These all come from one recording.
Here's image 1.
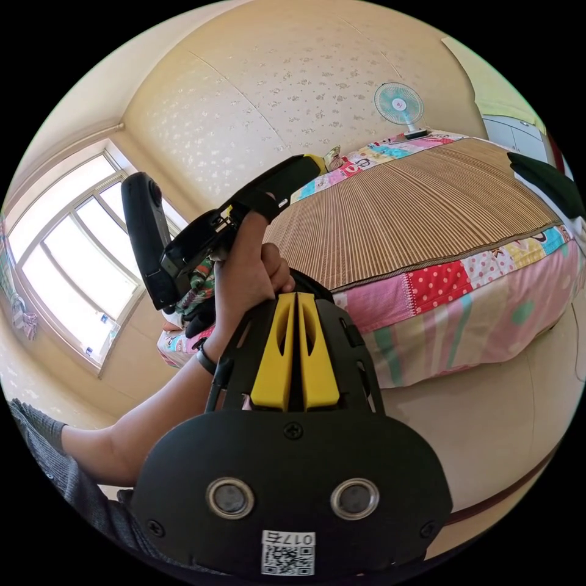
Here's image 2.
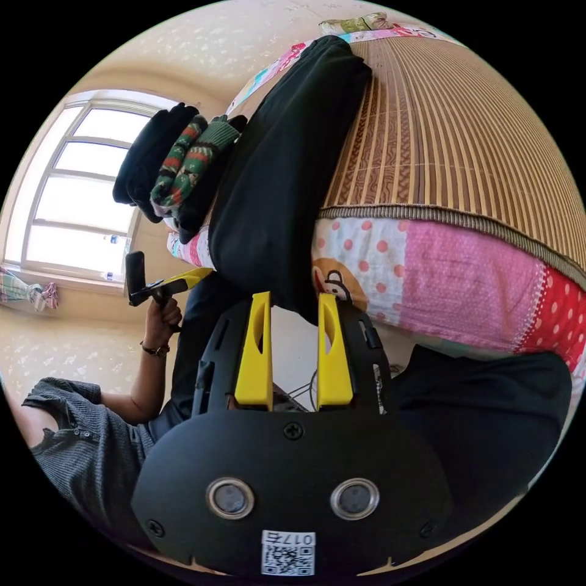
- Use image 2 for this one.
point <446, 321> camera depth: 9.8cm
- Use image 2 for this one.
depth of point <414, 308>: 11.4cm
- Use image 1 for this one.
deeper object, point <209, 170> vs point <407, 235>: Point <209, 170>
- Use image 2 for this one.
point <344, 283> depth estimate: 15.2cm
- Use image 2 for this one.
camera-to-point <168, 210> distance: 34.4cm
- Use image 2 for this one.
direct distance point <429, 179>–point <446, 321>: 10.8cm
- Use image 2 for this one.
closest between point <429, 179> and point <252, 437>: Point <252, 437>
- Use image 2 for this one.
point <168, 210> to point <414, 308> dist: 53.9cm
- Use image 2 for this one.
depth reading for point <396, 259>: 11.2cm
